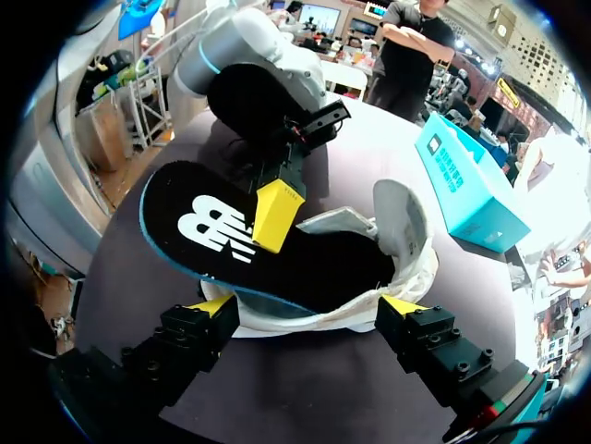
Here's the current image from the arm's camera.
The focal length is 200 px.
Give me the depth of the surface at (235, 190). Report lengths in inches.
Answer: Somewhere near 4.2 in.
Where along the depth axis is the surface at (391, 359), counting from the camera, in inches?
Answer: About 7.7 in from the camera.
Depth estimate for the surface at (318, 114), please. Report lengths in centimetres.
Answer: I'd say 13.4 cm.
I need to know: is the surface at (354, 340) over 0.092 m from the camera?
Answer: Yes
